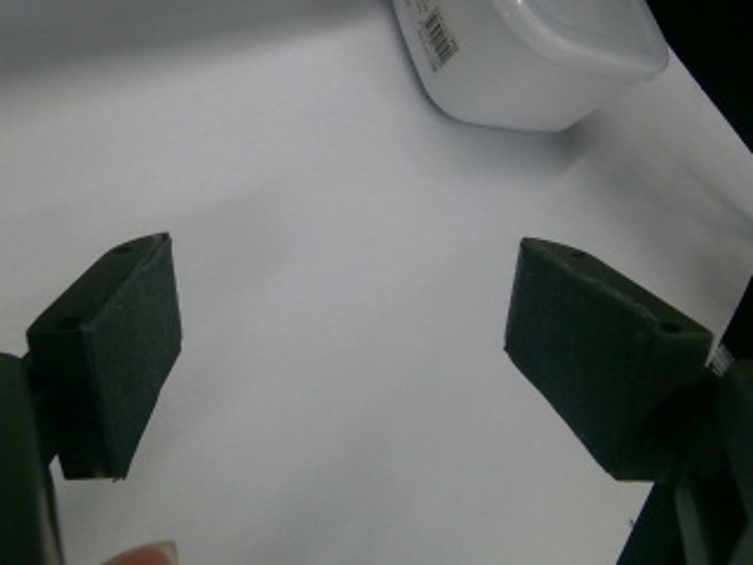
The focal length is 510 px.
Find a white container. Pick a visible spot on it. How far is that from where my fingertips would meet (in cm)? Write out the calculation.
Where the fingertips would meet: at (333, 260), depth ~ 10.8 cm
White container: at (523, 62), depth ~ 22.2 cm
Ahead = object depth - fingertip depth = 22.2 - 10.8 = 11.4 cm
Right of the fingertips ~ 8.8 cm
Down from the fingertips ~ -9.2 cm
Distance = sqrt(ahead**2 + right**2 + down**2) = sqrt(11.4**2 + 8.8**2 + (-9.2)**2) = 17.1 cm
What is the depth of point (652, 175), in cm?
35.7
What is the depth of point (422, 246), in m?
0.225
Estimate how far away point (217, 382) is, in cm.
16.0
